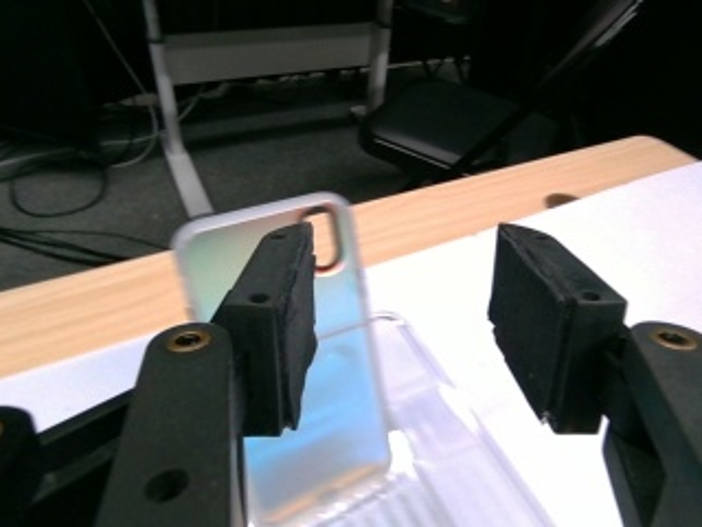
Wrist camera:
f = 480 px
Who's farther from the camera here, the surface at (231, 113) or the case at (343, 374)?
I'd go with the surface at (231, 113).

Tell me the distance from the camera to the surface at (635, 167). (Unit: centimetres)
54.6 cm, roughly.

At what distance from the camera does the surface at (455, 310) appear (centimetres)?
That's 33.8 cm.

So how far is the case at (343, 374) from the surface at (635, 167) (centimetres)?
~49.7 cm

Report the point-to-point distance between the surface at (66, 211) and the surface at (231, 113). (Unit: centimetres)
76.5 cm

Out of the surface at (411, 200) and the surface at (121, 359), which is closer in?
It's the surface at (121, 359).

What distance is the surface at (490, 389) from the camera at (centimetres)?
Roughly 29.1 cm.

